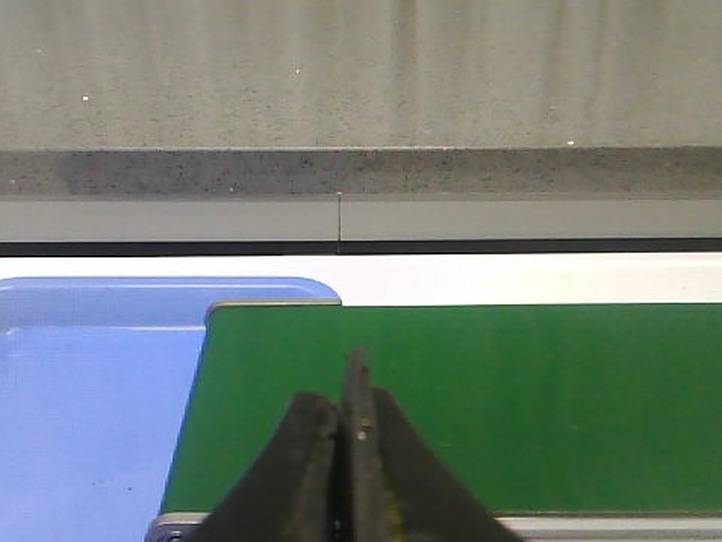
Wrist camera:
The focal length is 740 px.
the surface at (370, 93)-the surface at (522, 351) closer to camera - The surface at (522, 351).
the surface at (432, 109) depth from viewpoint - 63.4 centimeters.
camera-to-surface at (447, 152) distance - 56.8 centimeters.
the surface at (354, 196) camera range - 58.9 centimeters.
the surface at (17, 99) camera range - 64.8 centimeters.
